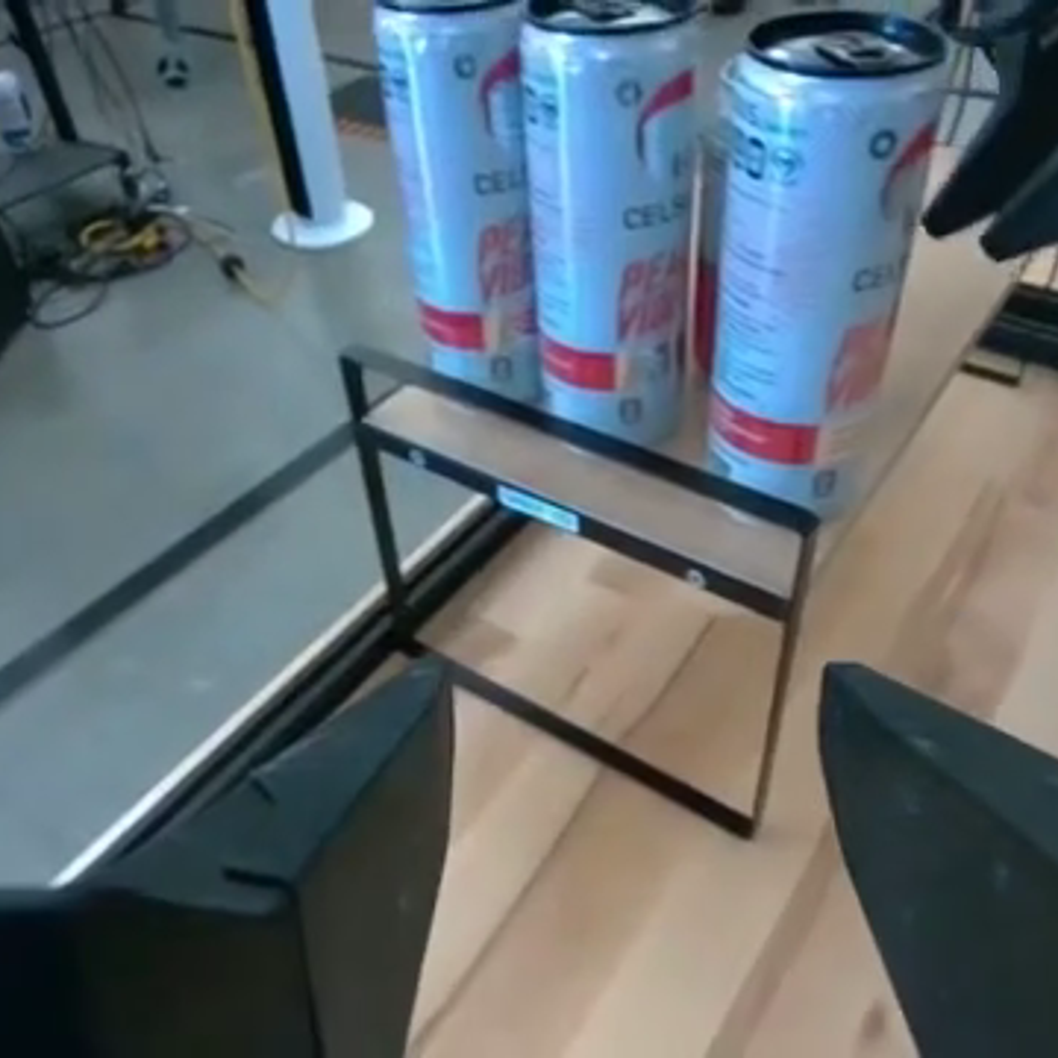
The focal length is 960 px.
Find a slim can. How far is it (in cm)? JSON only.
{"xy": [612, 121], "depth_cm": 28.8}
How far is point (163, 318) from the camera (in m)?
2.480
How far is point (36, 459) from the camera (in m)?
2.057
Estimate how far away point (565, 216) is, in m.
0.315
